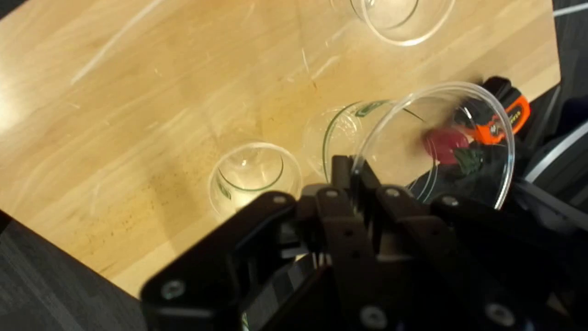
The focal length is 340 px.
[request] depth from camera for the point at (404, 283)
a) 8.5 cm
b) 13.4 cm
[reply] a)
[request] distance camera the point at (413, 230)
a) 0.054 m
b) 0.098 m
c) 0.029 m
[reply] b)
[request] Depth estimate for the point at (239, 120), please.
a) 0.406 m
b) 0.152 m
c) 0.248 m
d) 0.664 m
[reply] a)
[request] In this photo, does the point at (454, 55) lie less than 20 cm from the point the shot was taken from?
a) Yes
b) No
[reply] b)
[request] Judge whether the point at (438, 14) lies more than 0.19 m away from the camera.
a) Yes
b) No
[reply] a)
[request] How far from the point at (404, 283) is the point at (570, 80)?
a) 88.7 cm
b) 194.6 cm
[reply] b)
